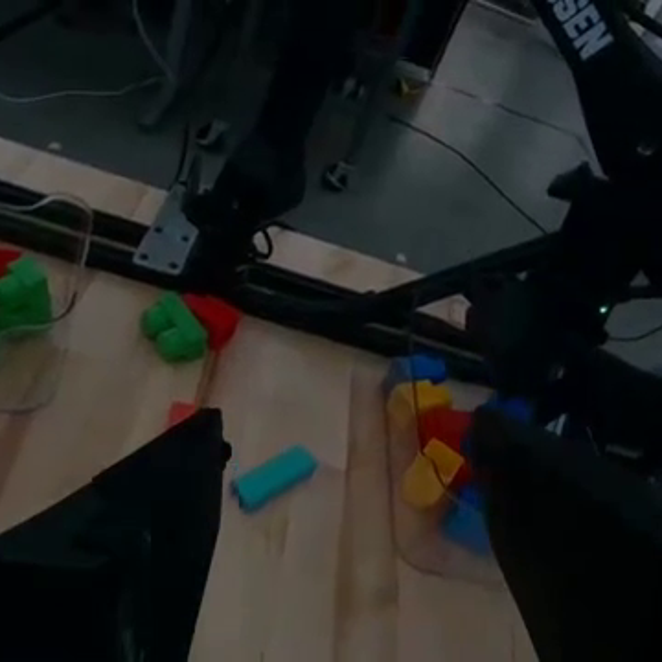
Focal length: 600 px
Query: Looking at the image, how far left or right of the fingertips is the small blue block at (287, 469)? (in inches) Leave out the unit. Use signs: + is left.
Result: 0.9
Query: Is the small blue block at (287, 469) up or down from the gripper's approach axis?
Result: down
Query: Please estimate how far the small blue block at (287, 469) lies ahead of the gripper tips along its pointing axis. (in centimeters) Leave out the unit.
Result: 32.5
